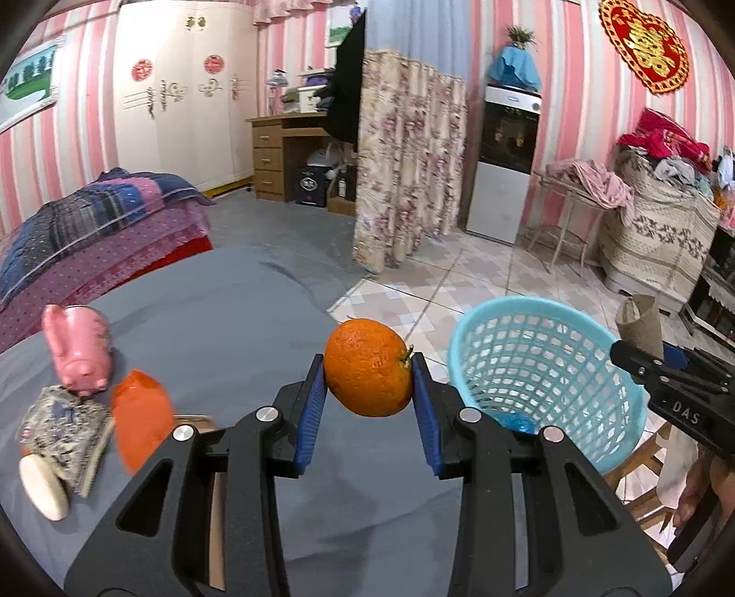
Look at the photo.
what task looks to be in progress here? Moving an orange, maybe into the basket
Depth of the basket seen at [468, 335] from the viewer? About 0.299 metres.
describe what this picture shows A gripper holds an orange over a grey-covered surface with a pink pig-like toy and a few small items on it, a light blue basket to the right, and a bedroom with striped walls behind.
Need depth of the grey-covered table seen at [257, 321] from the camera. About 0.286 metres.
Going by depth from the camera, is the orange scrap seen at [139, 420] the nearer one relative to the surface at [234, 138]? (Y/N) Y.
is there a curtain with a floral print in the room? Yes, a floral curtain hangs near the middle of the room.
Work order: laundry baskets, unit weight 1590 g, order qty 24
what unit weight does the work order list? 1590 g
